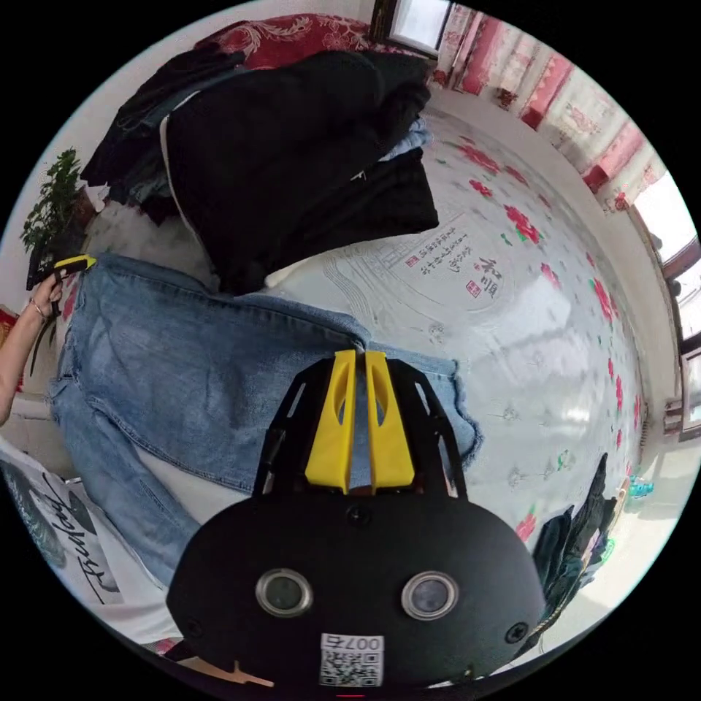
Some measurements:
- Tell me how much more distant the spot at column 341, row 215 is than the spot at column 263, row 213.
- 4.1 centimeters
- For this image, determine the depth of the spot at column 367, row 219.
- 23.6 centimeters
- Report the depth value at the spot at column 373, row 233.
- 26.1 centimeters
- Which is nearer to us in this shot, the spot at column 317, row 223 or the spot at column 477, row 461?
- the spot at column 317, row 223
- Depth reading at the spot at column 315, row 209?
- 17.7 centimeters
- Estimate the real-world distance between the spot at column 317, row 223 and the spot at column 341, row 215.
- 3.1 centimeters
